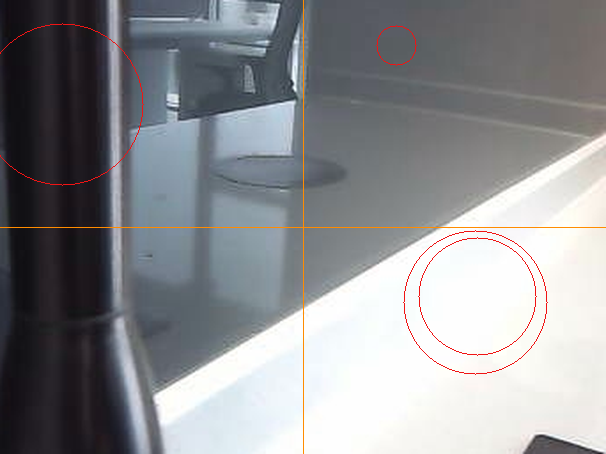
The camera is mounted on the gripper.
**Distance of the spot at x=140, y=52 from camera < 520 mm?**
yes

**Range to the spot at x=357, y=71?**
~451 mm

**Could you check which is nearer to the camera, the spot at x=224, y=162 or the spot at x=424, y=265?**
the spot at x=224, y=162

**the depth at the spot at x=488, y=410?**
~437 mm

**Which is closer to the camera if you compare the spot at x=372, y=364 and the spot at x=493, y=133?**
the spot at x=372, y=364

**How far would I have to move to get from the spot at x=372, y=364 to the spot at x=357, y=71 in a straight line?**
~172 mm

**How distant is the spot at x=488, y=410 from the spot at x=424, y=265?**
~122 mm

